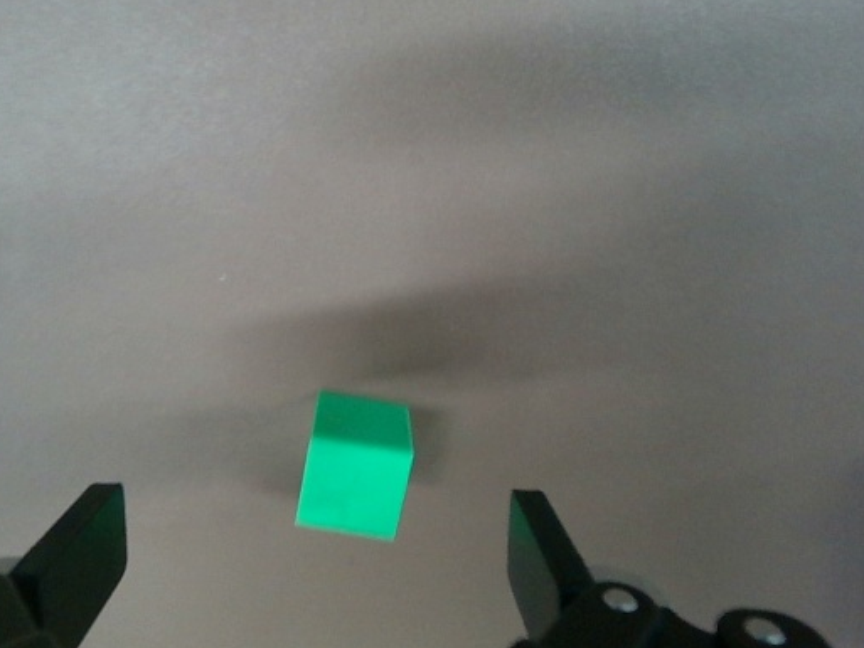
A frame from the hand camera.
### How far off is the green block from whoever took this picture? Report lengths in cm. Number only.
22.2

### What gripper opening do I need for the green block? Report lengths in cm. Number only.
3.5

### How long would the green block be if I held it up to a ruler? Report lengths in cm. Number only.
4.9

